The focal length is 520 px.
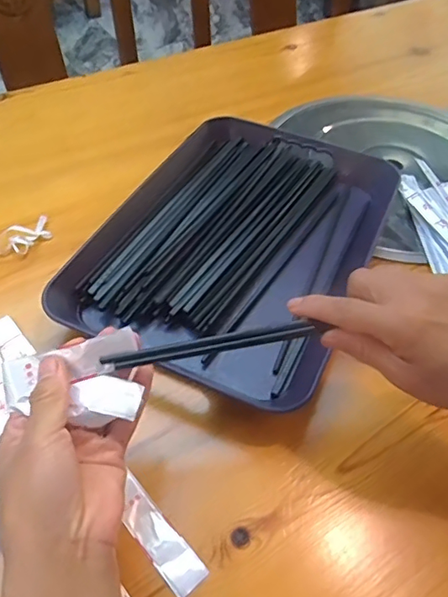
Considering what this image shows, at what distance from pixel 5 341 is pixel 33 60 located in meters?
0.628

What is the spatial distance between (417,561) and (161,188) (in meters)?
0.403

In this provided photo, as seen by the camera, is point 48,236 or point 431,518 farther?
point 48,236

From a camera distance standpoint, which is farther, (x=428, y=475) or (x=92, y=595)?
(x=428, y=475)

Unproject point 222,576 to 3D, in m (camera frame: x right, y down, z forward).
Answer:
(-0.001, 0.177, 0.332)

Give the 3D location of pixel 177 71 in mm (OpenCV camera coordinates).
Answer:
(-69, -338, 764)

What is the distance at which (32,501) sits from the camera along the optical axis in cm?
26.0

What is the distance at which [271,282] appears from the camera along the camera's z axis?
0.499 m

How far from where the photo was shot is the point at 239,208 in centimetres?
55.8

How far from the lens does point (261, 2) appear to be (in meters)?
1.076

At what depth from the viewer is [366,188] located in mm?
580

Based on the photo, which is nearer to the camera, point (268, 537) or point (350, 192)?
point (268, 537)

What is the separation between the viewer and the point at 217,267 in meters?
0.491

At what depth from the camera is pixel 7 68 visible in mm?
855

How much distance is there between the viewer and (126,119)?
68.5 centimetres

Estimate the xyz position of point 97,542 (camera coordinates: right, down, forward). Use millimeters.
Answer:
(-64, 125, 268)

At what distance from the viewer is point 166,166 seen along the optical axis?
22.32 inches

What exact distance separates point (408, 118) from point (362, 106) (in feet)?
0.214

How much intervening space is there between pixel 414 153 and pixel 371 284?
0.381 m

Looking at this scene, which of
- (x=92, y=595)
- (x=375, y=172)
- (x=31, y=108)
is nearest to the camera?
(x=92, y=595)

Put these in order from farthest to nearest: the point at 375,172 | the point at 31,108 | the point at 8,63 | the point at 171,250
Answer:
the point at 8,63
the point at 31,108
the point at 375,172
the point at 171,250

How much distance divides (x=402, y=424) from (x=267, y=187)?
0.297m

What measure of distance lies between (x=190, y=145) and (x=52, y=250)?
20.4cm
